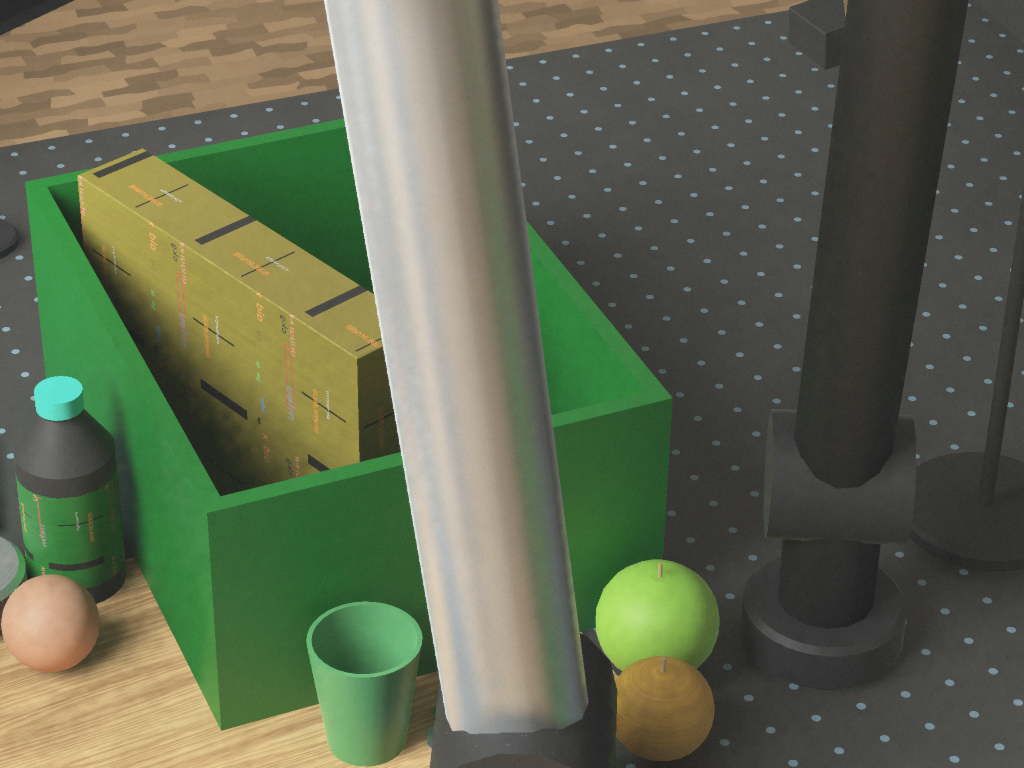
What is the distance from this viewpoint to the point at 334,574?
160.7cm

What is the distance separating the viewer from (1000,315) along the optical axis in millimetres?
2030

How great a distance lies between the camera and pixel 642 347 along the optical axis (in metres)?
1.988

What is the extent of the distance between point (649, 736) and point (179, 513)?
31.3 centimetres

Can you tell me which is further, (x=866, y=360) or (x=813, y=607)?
(x=813, y=607)

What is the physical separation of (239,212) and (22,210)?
0.430 meters

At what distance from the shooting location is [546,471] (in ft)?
4.450

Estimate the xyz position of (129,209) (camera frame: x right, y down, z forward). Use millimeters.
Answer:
(-253, -115, 1761)

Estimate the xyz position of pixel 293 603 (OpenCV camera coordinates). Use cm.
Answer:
(-13.2, 13.2, 160.6)

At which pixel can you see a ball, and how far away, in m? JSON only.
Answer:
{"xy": [50, 623], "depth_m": 1.642}

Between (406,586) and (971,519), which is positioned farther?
(971,519)

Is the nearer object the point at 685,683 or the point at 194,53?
the point at 685,683

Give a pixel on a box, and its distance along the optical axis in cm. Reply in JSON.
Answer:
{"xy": [238, 327], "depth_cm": 171.5}

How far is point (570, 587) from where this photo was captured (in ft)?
4.648

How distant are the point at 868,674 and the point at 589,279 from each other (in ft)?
1.626

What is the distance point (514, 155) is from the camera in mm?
1265

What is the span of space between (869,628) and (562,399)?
0.263 meters

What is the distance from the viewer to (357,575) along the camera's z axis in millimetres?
1615

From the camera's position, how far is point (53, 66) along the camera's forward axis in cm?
399.3
